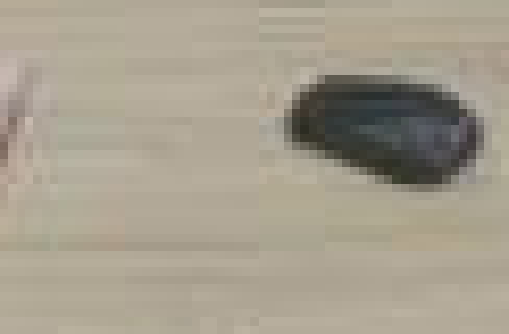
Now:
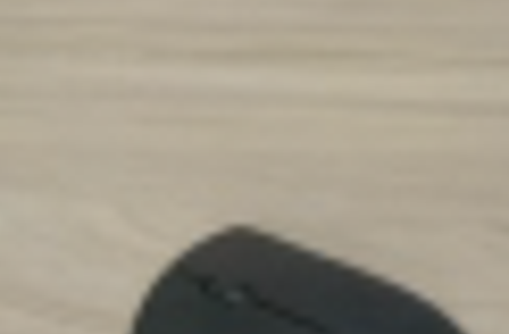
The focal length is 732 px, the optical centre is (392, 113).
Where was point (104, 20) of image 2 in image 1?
out of view
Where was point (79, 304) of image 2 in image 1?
[250, 123]
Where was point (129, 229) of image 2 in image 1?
[267, 88]
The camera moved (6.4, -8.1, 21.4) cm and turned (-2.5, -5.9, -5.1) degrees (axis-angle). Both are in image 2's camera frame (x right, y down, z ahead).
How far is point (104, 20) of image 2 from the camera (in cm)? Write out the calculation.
Match in image 1: out of view, so can't triangulate
Depth by eye ~ 32.3 cm
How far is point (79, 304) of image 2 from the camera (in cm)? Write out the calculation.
Match in image 1: (250, 123)
Lens distortion: too large to triangulate
Depth by eye ~ 21.8 cm
